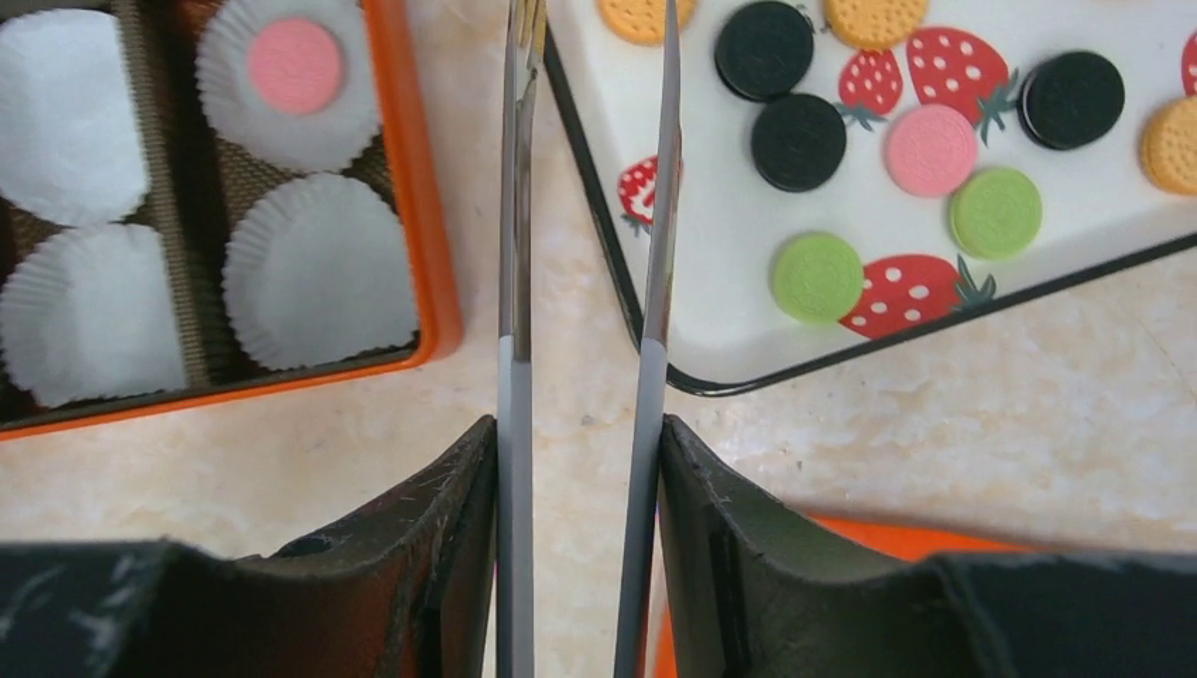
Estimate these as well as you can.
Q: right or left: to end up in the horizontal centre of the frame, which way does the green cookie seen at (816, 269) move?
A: Left
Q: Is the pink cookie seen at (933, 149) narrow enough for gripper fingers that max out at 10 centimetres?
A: Yep
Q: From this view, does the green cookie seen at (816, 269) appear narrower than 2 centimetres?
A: Nope
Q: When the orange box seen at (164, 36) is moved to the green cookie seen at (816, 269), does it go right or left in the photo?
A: Right
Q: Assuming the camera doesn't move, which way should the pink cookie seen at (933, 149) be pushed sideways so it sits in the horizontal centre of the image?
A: Left
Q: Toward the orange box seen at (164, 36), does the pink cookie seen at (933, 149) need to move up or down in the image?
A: Up
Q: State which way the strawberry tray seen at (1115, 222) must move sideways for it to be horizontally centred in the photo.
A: Left
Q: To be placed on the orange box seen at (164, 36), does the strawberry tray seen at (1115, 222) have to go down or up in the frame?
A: Up
